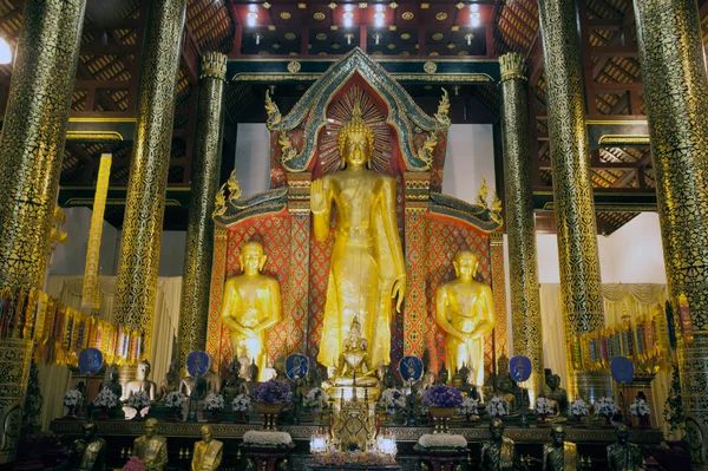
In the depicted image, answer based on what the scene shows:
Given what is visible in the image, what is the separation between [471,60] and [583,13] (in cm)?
244

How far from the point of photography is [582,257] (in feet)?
26.9

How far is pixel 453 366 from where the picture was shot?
945cm

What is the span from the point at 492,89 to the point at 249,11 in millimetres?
5623

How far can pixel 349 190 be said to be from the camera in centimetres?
984

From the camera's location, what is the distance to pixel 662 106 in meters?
5.77

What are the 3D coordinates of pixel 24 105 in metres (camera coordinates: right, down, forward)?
(-3.02, -1.19, 5.73)

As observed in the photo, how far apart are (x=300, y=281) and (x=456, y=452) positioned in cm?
474

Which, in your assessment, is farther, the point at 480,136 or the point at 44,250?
the point at 480,136

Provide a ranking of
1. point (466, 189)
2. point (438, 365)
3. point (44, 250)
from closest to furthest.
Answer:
point (44, 250) < point (438, 365) < point (466, 189)

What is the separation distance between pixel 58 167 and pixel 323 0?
8.92 m

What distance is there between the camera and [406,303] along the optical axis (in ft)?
32.4

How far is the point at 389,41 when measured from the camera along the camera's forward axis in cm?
1477

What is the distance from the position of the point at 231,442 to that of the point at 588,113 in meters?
7.50

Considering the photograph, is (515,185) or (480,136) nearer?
(515,185)

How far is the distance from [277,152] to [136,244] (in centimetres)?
315

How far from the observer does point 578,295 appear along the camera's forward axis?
8055 millimetres

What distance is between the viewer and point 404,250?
1025 centimetres

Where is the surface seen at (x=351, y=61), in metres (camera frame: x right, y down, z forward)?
(-0.05, -2.93, 10.58)

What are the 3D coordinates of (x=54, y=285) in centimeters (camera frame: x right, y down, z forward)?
(-627, 104, 1311)

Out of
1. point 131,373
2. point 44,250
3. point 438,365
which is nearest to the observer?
point 44,250

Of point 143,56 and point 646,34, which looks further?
point 143,56

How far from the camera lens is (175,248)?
15211 mm
